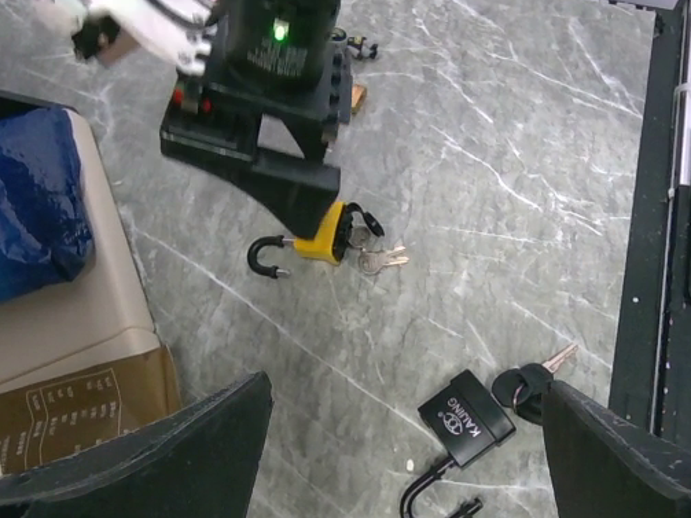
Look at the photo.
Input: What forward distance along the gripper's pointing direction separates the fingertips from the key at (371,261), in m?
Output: About 0.242 m
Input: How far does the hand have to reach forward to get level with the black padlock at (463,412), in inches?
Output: About 4.4 in
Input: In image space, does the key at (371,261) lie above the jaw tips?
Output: Yes
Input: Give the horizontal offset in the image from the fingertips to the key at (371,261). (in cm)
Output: Left by 4.3 cm
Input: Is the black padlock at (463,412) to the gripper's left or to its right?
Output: Right
